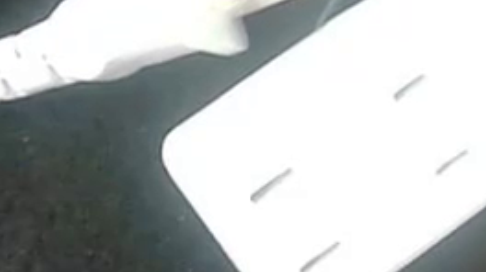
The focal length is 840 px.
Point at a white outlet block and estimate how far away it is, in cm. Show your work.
Location: (396, 120)
Endpoints: (320, 29), (461, 225)
Size in pixels = sqrt((461 - 320)^2 + (225 - 29)^2) = 241 px
Physical size: about 3.2 cm
Depth = focal length * physical size / size in pixels = 840 * 3.2 / 241 = 11.2 cm
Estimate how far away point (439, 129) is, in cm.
10.7
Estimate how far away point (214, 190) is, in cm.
10.3
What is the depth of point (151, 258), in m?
0.130
